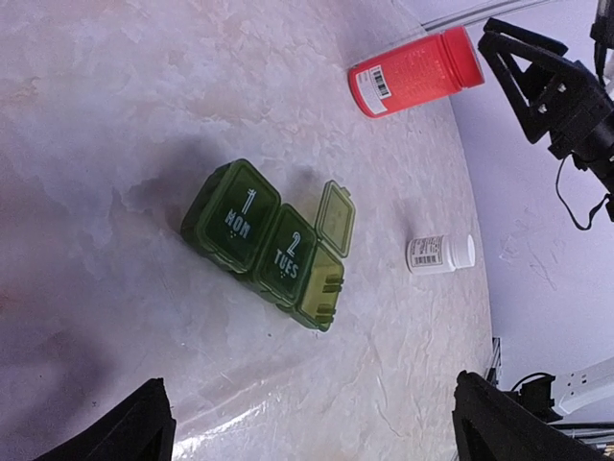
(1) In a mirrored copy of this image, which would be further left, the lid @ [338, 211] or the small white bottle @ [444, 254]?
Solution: the small white bottle
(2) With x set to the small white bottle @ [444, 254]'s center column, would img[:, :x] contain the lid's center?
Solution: yes
